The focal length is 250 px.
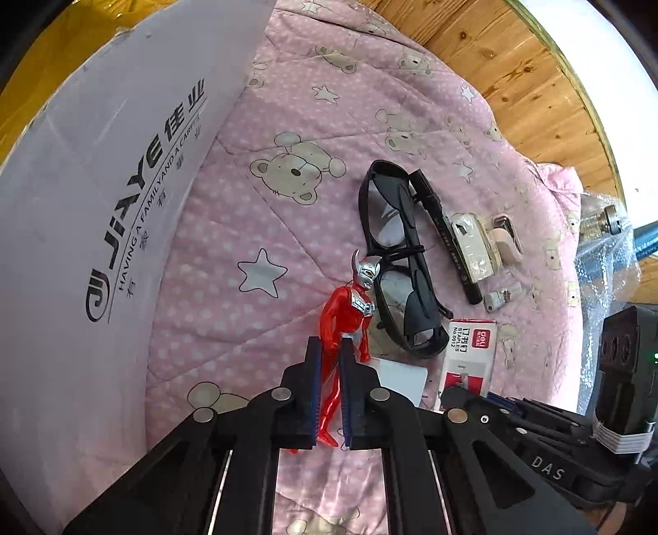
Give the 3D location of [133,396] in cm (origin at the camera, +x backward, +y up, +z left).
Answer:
(-8.6, -5.8, 9.6)

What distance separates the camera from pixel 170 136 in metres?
0.074

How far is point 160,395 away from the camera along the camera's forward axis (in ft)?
0.363

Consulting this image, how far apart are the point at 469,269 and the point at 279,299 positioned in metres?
0.150

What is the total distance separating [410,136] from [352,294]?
0.199 meters

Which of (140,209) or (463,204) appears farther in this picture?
(463,204)

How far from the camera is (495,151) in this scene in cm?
30.2

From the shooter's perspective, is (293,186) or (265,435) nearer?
(265,435)

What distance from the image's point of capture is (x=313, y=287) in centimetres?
15.8

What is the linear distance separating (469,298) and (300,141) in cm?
20.3

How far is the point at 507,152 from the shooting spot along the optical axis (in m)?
0.318

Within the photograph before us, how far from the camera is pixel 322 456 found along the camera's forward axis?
13.7 cm

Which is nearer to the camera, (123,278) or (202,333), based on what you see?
(123,278)

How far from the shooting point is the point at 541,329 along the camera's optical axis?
0.893 ft

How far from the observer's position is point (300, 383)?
0.284 ft

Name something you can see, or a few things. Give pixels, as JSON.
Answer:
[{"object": "white box", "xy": [103, 198]}]

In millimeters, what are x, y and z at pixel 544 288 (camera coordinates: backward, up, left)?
(-294, -15, -344)
